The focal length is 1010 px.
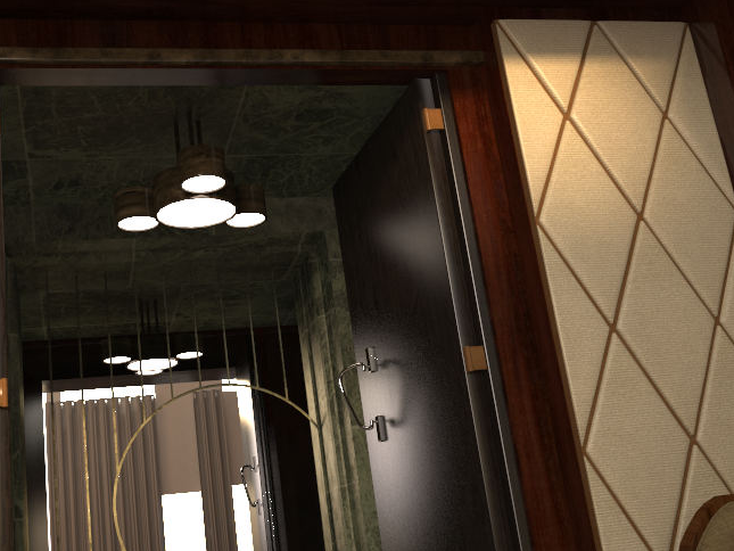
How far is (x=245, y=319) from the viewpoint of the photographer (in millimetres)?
4304

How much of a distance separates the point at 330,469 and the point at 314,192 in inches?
44.7

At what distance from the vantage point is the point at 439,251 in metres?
2.71

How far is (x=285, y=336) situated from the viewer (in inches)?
170

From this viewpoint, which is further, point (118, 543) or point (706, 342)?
point (118, 543)

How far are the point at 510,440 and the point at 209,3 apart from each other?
1.35m

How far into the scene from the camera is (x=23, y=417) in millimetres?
3929

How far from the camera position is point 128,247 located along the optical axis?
4014mm

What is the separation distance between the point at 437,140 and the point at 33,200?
1.82m

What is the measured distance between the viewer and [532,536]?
246 centimetres

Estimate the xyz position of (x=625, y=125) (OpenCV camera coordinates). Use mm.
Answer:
(693, -403, 2751)

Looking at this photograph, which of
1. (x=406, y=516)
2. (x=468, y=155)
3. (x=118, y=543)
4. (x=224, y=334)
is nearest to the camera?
(x=468, y=155)

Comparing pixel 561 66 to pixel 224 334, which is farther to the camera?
pixel 224 334

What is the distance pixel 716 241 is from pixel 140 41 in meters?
1.60

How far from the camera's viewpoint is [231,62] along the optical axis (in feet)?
8.64

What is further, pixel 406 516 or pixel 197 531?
pixel 197 531

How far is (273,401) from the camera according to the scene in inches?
166

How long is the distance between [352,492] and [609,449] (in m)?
1.69

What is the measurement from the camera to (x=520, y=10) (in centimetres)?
284

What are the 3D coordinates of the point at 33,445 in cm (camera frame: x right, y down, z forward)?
(-131, 67, 390)

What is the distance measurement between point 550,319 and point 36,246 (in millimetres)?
2204

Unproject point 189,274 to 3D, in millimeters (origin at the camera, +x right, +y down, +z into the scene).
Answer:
(-762, -3, 4300)

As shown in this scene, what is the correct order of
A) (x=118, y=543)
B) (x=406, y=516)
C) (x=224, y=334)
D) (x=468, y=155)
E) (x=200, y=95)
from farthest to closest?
(x=224, y=334) > (x=118, y=543) > (x=200, y=95) > (x=406, y=516) > (x=468, y=155)
